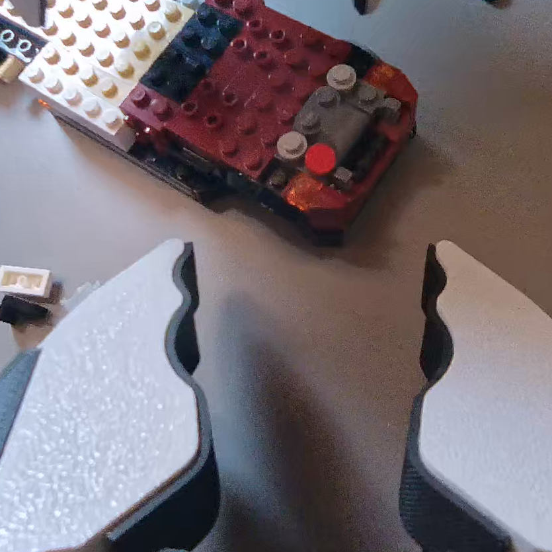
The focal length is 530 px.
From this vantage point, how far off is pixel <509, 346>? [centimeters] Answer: Roughly 9.0 cm.
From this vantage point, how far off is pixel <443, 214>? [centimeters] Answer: Roughly 15.9 cm.
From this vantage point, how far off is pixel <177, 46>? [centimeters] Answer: Roughly 16.2 cm.
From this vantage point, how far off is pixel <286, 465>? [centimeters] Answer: Roughly 14.5 cm.
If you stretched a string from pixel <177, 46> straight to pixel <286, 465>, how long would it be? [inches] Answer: Roughly 4.9 in.
